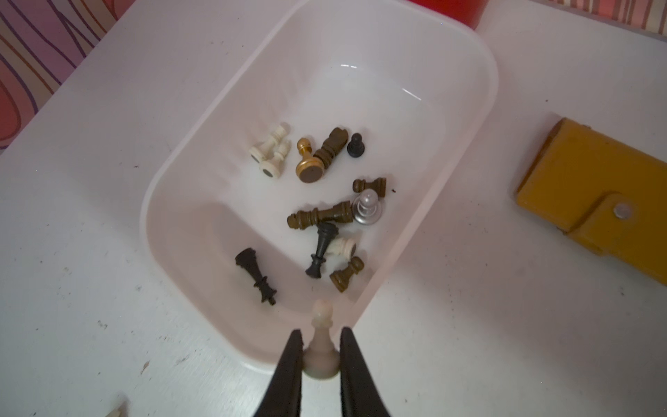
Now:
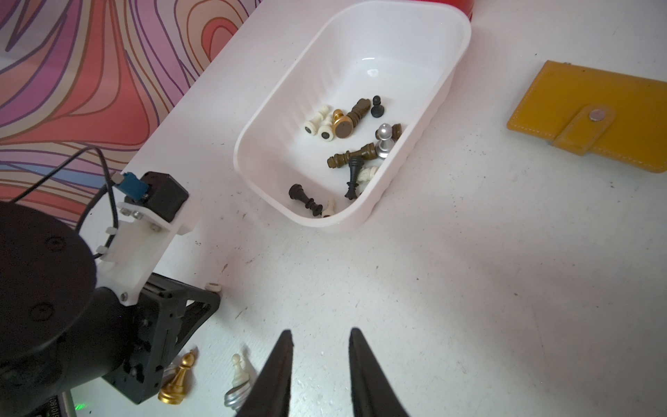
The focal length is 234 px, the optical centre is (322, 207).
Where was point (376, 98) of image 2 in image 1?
[356, 136]
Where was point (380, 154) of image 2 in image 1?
[358, 218]
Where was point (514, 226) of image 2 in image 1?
[519, 336]
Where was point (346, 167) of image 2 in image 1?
[312, 231]
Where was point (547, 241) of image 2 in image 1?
[554, 360]
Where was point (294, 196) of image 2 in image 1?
[242, 264]
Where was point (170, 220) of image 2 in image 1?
moved
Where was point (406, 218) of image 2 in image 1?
[393, 313]
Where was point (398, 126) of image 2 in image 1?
[385, 182]
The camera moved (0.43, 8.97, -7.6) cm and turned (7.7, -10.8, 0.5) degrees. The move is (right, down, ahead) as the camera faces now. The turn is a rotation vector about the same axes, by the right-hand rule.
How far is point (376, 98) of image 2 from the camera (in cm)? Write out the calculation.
In image 1: (356, 136)
Lens distortion: small, but non-square pixels can throw off triangulation
Depth ≈ 27.1 cm
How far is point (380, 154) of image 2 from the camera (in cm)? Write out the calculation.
In image 1: (358, 218)
Lens distortion: small
With the camera's turn undone = (358, 218) rotated by (-7.7, 10.8, -0.5) degrees = (406, 251)
Shift in y = 251 - 154 = 97 px
Pixels from centre = 251 - 207 = 44 px
Depth = (focal length · move down - pixels from centre · move ahead) / shift = (234 · 8.97 - 44 · (-7.6)) / 97 = (2098.98 - (-334.4)) / 97 = 2433.38 / 97 = 25.1 cm
